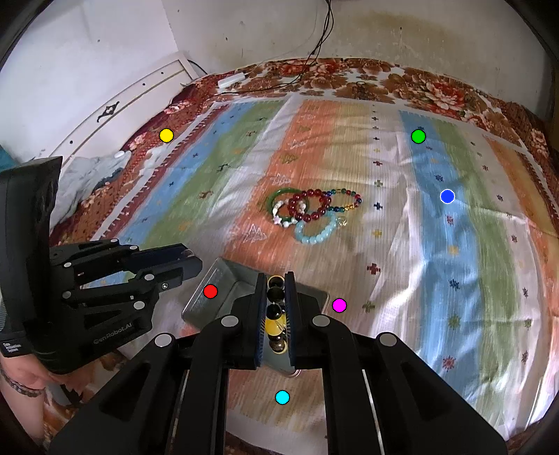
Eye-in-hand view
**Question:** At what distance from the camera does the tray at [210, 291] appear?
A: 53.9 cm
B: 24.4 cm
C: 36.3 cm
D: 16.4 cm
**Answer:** B

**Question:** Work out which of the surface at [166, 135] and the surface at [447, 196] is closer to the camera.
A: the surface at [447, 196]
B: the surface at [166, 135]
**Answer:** A

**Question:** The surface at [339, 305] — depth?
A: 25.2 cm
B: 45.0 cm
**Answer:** A

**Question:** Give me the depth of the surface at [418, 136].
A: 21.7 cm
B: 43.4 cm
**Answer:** B

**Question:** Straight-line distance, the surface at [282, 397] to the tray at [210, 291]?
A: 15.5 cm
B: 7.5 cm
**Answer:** A

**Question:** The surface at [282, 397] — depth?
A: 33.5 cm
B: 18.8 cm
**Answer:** B

